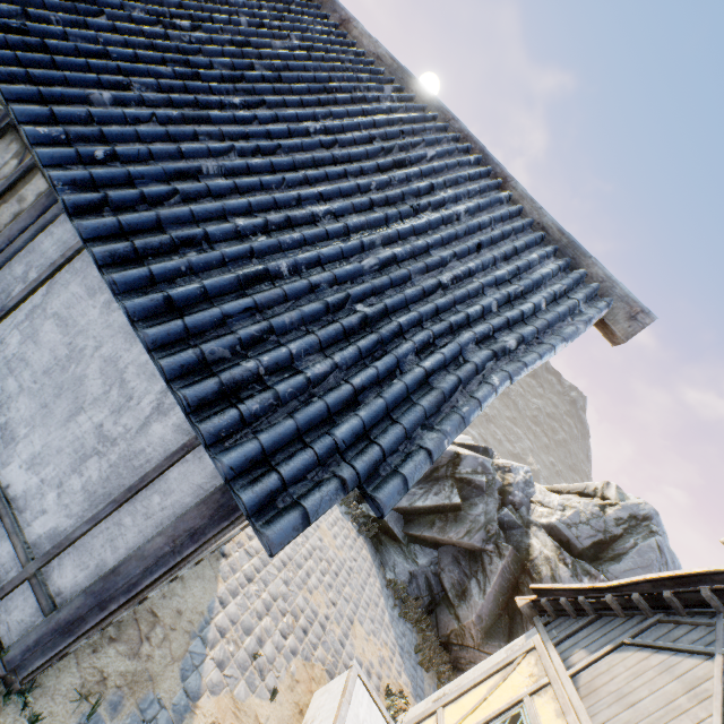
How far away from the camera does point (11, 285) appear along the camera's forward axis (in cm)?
318

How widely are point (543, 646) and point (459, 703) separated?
160 cm

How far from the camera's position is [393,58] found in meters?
4.39

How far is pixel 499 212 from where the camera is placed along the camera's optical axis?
3676mm

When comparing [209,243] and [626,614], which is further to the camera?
[626,614]

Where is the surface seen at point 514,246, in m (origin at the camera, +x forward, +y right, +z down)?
(3.46, 1.45, -1.11)

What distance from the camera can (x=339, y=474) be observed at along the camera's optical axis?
1799mm

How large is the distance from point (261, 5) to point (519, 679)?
30.8 ft

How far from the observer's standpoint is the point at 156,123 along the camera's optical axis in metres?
2.59

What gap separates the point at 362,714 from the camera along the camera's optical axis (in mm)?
4688

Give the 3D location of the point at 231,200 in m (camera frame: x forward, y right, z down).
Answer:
(2.44, -0.88, -1.09)

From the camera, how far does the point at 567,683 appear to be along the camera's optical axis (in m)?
4.73

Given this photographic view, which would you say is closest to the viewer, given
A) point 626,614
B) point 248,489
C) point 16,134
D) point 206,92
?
point 248,489

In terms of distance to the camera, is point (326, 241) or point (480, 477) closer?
point (326, 241)

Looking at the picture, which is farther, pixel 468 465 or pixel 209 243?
pixel 468 465

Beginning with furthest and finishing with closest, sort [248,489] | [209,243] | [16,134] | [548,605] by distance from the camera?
[548,605] > [16,134] > [209,243] > [248,489]

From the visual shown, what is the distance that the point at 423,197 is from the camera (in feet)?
11.1

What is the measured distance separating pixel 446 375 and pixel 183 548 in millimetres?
2250

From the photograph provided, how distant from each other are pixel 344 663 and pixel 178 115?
791 cm

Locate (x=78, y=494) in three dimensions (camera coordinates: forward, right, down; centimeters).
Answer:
(283, -222, 104)

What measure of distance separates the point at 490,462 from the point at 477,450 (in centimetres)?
67

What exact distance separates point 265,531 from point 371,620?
7.98 m

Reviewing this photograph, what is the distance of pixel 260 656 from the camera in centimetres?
489
